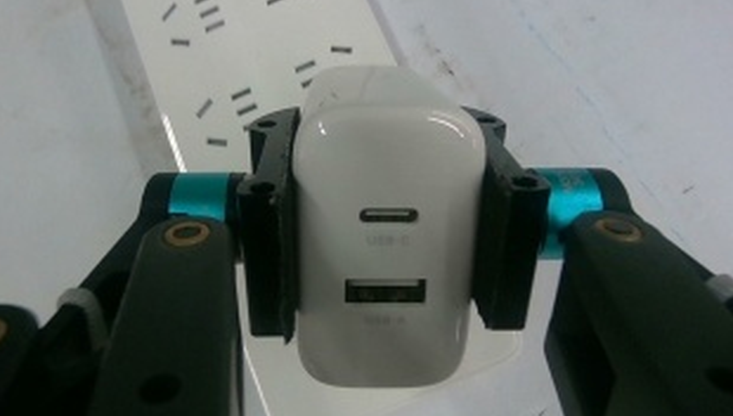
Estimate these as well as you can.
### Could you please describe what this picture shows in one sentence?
A black robotic gripper with teal parts holds a glossy white charger with a USB-C and a USB-A port, above a pale surface with a white sheet or board bearing small dark dashes.

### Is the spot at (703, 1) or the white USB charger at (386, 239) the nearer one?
It's the white USB charger at (386, 239).

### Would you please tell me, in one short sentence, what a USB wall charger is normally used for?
It is used to supply power from a wall outlet to devices such as phones and tablets.

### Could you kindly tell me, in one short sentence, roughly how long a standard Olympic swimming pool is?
A standard Olympic swimming pool is 50 metres long.

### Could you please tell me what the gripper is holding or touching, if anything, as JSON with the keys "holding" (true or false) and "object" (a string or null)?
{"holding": true, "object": "white USB charger"}

